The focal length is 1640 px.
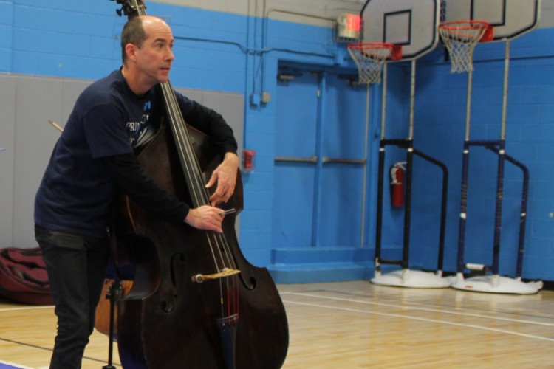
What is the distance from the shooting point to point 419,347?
8354 millimetres

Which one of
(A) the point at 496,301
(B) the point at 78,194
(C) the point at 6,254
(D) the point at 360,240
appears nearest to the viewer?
(B) the point at 78,194

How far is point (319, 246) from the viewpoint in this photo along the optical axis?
14.7 metres

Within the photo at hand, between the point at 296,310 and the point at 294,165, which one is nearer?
the point at 296,310

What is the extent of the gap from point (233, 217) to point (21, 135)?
224 inches

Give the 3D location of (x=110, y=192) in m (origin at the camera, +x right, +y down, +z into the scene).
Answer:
(-0.49, 0.02, 4.82)

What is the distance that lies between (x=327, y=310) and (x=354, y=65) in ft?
14.0

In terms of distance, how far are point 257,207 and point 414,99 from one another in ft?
8.61

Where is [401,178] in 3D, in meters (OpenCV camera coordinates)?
(1.16, -0.05, 15.23)

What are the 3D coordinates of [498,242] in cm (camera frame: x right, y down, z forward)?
(181, 47, 1334)

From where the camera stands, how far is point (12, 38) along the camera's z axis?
11.0 meters

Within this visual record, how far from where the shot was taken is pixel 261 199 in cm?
1351

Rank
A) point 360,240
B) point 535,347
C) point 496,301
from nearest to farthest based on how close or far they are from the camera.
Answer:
1. point 535,347
2. point 496,301
3. point 360,240

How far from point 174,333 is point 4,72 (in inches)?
245

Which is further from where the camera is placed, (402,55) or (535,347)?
(402,55)

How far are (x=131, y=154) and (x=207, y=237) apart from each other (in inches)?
21.8

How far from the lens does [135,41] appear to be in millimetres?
4805

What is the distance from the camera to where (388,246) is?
1539 cm

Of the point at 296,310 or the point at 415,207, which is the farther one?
the point at 415,207

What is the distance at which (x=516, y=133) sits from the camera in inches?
556

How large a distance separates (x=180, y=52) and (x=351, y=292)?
2.30 m

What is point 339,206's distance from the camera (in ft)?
49.0

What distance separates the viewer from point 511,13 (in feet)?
42.7
